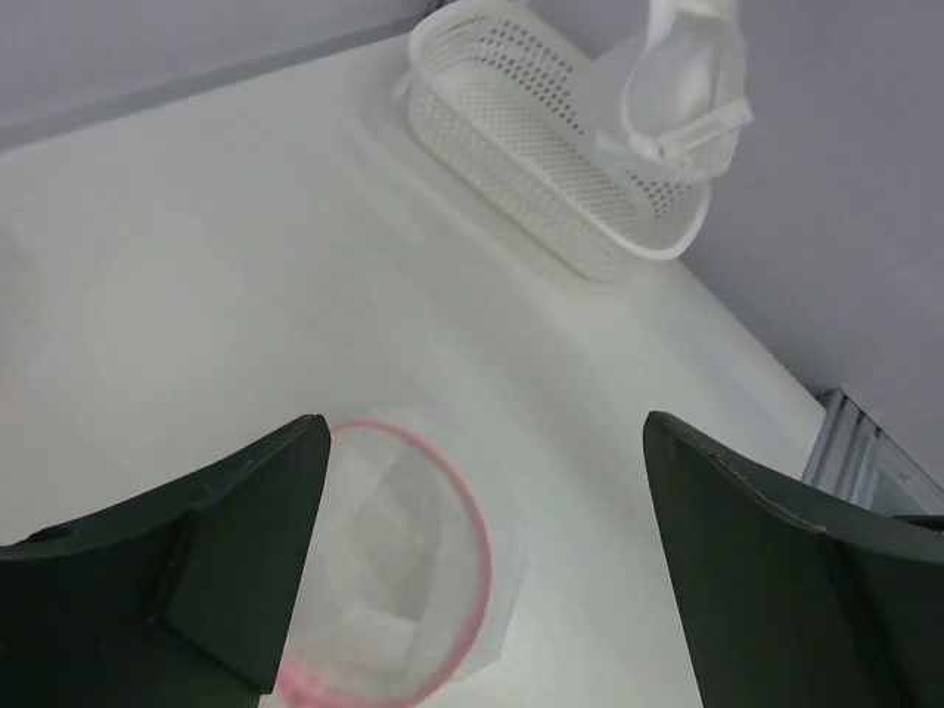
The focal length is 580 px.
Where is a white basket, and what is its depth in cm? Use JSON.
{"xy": [490, 106], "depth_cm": 69.8}
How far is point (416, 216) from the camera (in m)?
0.573
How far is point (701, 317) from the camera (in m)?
0.693
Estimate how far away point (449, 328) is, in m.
0.527
